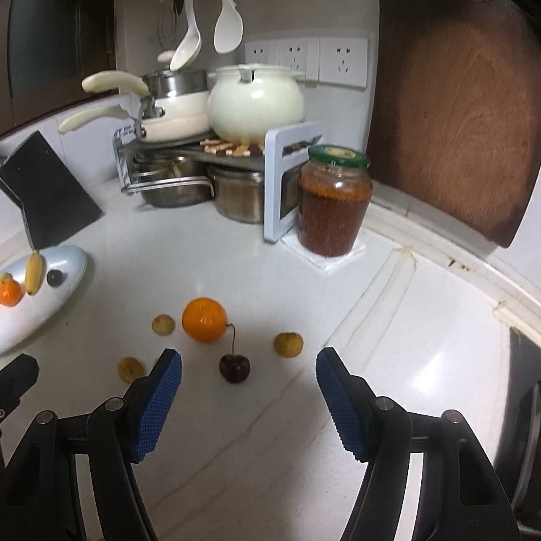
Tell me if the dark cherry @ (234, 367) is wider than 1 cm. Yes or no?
Yes.
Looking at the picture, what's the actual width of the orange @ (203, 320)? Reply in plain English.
Width-wise, the orange @ (203, 320) comes in at 4.5 cm.
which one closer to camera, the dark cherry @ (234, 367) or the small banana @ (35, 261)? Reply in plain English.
Between the dark cherry @ (234, 367) and the small banana @ (35, 261), the one closer to the camera is the dark cherry.
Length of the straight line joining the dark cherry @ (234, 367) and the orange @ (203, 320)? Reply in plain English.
The straight-line distance between the dark cherry @ (234, 367) and the orange @ (203, 320) is 5.6 cm.
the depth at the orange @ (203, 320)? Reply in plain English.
Looking through the camera, the orange @ (203, 320) is about 24.6 cm away.
